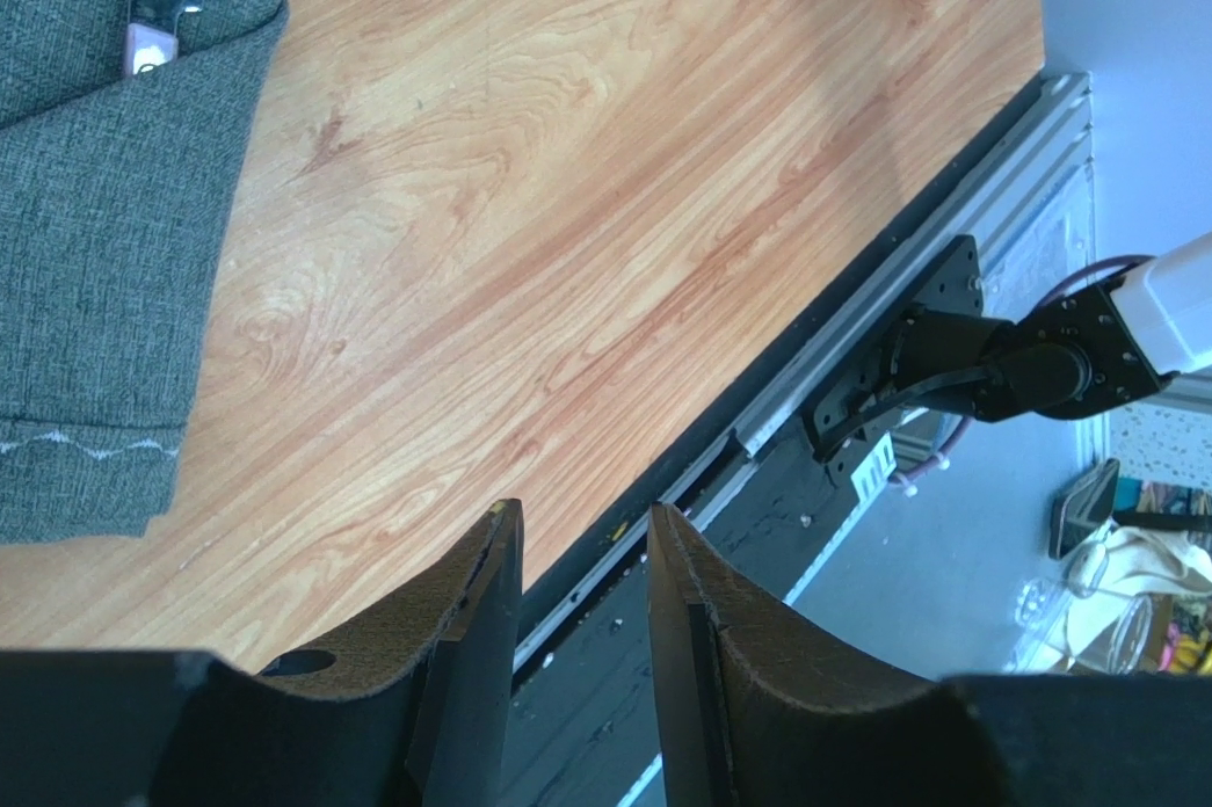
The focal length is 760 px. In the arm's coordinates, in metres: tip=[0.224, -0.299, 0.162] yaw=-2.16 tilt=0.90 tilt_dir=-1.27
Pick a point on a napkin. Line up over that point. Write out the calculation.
Napkin: at (9, 261)
Going straight down, the gripper lands at: (318, 399)
Gap right in the image ≈ -0.083 m
Gap up in the image ≈ 0.048 m
Image right, in the arm's axes = (cos(yaw), sin(yaw)) = (cos(-2.16), sin(-2.16)) = (-0.556, -0.831)
Image up, in the arm's axes = (-sin(yaw), cos(yaw)) = (0.831, -0.556)
Move = gap right * image right + gap up * image up = -0.083 * (-0.556, -0.831) + 0.048 * (0.831, -0.556) = (0.086, 0.042) m
Target = tip + move = (0.224, -0.299) + (0.086, 0.042) = (0.310, -0.257) m
Distance to move = sqrt(0.086^2 + 0.042^2) = 0.096 m
Lined up to begin with (within 0.02 m)? 0.096 >= 0.02, so no
